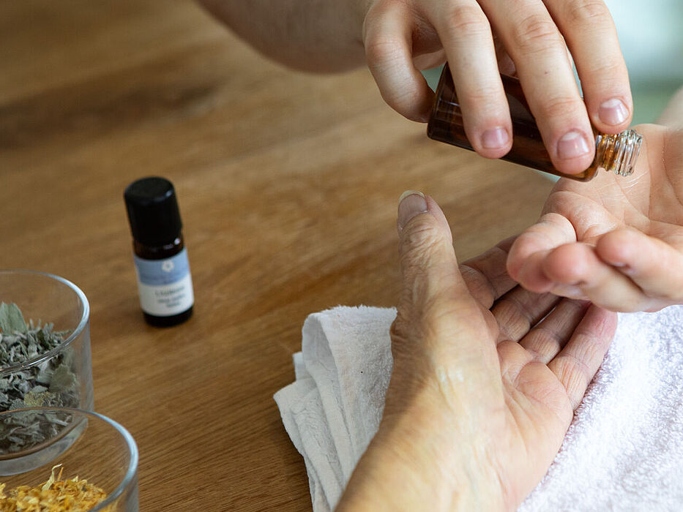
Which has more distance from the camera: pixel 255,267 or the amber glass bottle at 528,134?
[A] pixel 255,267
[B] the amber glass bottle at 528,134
[A] pixel 255,267

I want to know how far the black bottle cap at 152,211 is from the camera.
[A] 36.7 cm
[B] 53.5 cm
[B] 53.5 cm

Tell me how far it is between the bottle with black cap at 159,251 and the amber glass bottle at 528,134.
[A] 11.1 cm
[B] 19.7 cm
[B] 19.7 cm

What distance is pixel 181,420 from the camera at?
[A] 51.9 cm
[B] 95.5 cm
[A] 51.9 cm

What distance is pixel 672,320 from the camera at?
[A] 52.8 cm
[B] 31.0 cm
[A] 52.8 cm

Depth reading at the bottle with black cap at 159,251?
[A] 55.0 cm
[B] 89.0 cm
[A] 55.0 cm

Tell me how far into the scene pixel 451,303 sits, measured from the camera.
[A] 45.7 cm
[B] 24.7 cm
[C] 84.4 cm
[A] 45.7 cm

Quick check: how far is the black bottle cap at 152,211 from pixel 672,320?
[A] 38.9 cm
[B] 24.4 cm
[B] 24.4 cm

